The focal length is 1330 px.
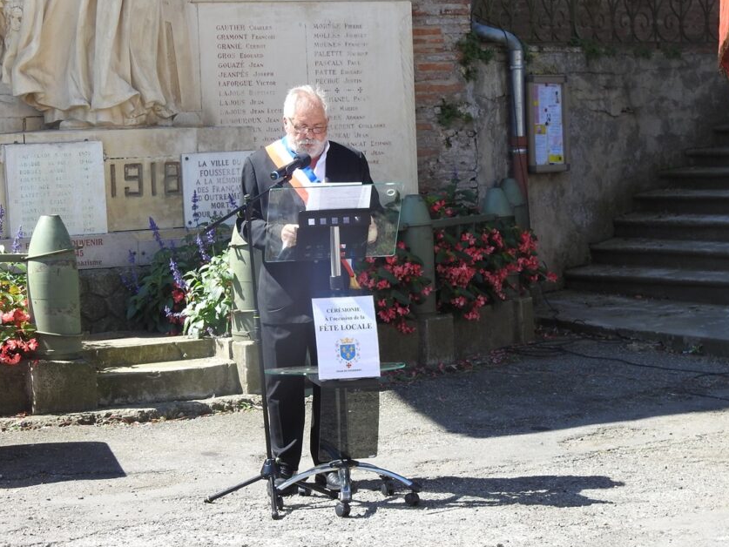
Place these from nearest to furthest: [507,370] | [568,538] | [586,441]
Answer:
[568,538]
[586,441]
[507,370]

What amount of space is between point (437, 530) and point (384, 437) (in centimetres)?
188

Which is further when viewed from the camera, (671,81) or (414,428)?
(671,81)

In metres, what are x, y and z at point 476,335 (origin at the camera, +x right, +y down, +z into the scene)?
(0.82, 0.45, 9.69)

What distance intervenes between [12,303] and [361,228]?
9.71 feet

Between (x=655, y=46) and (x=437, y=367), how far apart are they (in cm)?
551

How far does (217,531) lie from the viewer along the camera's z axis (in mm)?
5636

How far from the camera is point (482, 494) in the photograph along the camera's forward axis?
610 centimetres

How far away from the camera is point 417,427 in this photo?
7607mm

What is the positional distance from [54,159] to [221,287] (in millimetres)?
1723

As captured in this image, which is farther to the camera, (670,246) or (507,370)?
(670,246)

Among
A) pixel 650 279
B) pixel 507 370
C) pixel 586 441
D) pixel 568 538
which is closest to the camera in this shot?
pixel 568 538

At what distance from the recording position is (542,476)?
6.42m

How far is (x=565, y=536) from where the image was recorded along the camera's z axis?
17.7 feet

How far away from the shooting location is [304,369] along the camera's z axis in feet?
19.1

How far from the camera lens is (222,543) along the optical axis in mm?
5463

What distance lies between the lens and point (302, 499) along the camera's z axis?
6.13 meters

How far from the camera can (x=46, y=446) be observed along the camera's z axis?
726cm

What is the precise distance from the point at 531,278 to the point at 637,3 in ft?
17.2

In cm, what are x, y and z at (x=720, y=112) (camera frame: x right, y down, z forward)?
(363, -164, 1351)

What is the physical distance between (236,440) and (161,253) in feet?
7.72

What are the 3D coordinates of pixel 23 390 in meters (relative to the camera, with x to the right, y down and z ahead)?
(-2.01, 0.69, 7.85)

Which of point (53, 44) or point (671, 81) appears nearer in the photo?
point (53, 44)
